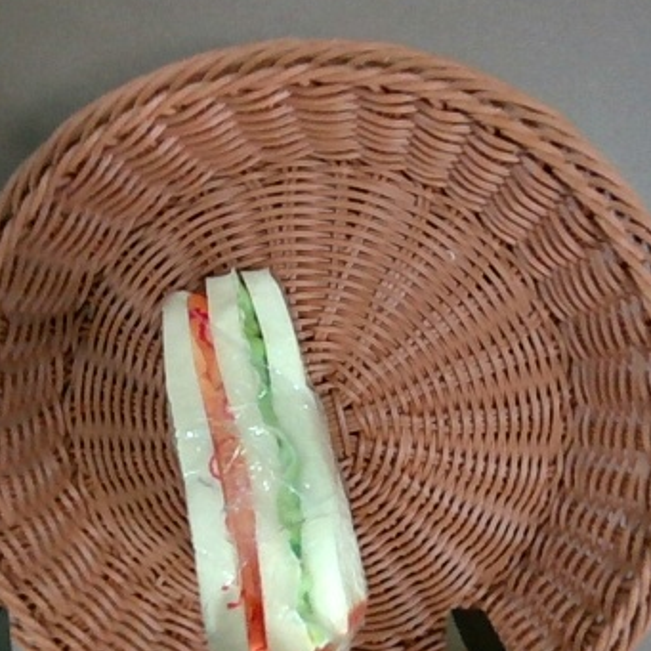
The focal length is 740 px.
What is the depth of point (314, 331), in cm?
30.3
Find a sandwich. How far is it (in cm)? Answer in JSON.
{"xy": [256, 485], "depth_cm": 24.1}
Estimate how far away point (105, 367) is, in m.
0.32
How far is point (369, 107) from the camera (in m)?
0.26
